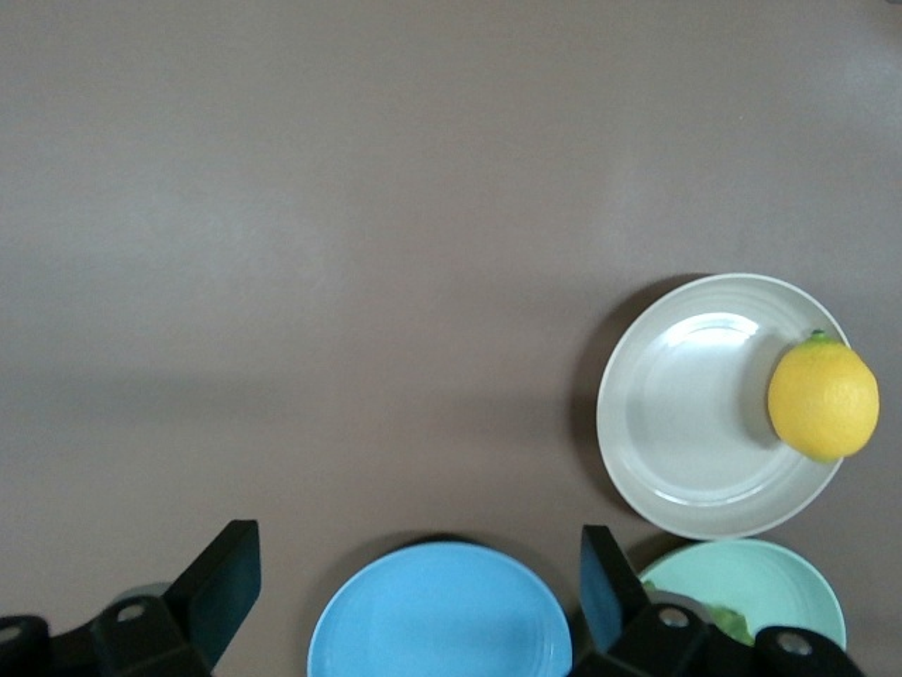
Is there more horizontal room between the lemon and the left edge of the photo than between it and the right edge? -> Yes.
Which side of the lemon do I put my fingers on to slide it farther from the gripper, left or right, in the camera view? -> Left.
